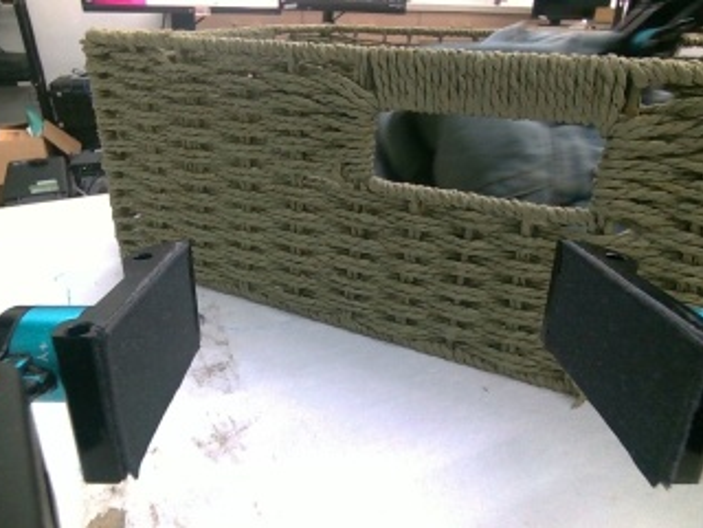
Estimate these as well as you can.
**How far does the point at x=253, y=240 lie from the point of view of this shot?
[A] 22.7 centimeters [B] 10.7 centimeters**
[A] 22.7 centimeters

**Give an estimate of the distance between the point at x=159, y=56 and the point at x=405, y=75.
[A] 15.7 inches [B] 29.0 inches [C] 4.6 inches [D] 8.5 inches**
[C] 4.6 inches

